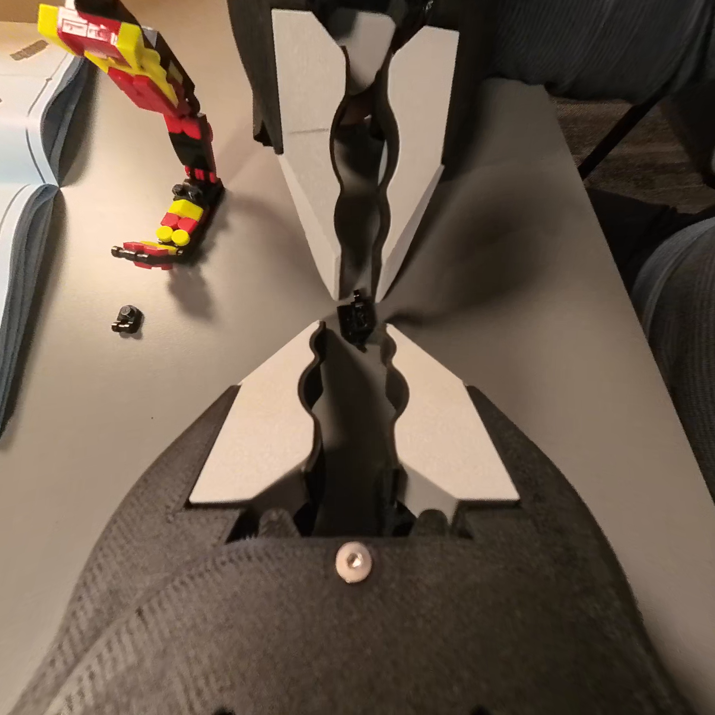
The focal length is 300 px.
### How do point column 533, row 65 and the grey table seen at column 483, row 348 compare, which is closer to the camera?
It looks like the grey table seen at column 483, row 348 is nearer.

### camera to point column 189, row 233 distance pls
6.1 inches or so.

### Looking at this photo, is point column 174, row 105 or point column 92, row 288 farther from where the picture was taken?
Point column 92, row 288.

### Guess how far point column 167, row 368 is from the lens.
5.6 inches from the camera.

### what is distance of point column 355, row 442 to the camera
Approximately 5.5 inches.

